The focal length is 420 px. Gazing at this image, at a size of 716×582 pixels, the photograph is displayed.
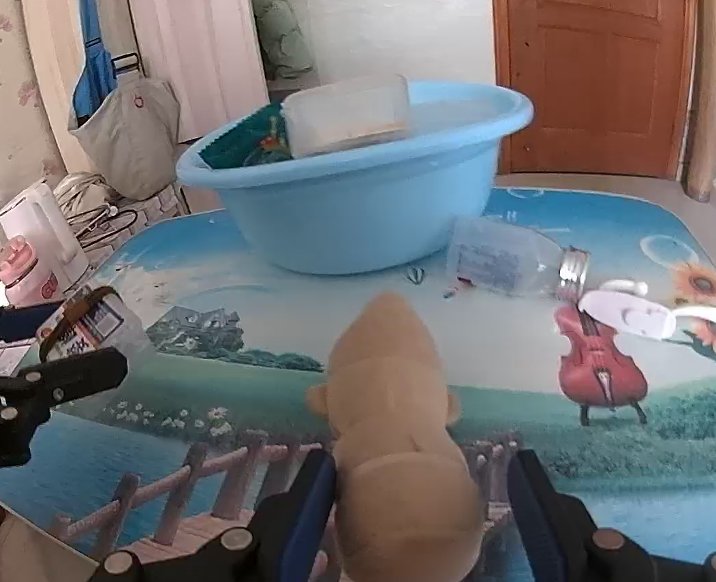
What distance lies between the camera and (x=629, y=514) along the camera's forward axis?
0.11 metres

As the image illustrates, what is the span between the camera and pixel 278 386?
0.20m

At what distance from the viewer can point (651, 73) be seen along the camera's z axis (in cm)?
123.3

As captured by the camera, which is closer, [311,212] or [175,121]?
[311,212]

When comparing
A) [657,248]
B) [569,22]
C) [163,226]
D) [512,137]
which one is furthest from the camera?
[512,137]

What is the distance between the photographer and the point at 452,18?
129.4 centimetres

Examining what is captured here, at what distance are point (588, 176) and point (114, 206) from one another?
173.6cm

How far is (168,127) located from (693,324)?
110.3 centimetres

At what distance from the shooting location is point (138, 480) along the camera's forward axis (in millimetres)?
166

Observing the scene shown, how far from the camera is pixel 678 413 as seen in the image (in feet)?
0.46

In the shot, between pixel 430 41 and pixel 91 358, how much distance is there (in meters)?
1.59

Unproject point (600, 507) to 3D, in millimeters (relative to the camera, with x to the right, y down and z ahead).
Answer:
(87, 78, 118)

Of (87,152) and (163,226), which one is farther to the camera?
(87,152)

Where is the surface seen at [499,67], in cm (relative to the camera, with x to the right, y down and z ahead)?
(50.1, -87.9, 137.9)

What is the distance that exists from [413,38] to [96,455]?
1.61 meters

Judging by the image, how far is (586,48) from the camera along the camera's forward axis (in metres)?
1.25

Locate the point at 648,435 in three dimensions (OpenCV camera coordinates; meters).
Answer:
(0.121, 0.058, 0.136)

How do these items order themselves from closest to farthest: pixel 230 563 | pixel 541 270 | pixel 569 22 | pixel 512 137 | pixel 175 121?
pixel 230 563, pixel 541 270, pixel 175 121, pixel 569 22, pixel 512 137

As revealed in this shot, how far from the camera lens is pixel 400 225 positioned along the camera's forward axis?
229mm

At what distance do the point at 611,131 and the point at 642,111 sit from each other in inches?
7.01

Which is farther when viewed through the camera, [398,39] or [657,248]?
[398,39]

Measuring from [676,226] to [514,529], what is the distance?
290mm

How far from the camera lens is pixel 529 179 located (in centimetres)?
158.2
